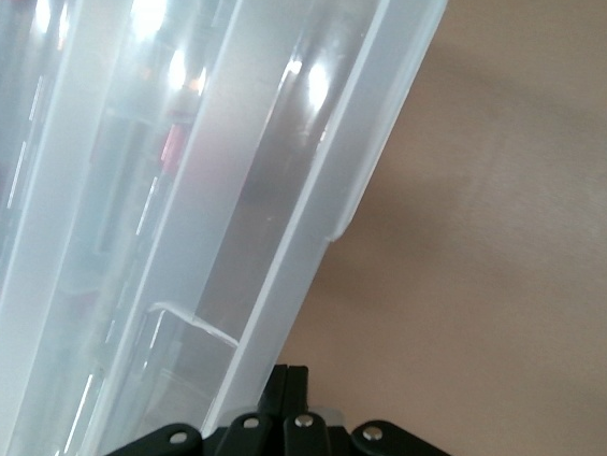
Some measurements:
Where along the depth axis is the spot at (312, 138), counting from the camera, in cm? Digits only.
16.1

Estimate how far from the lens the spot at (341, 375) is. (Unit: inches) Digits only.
12.4

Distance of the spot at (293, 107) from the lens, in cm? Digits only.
16.1

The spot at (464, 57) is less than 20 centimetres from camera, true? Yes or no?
No

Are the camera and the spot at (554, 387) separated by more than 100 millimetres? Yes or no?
Yes

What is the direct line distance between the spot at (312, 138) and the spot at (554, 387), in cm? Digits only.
24.5

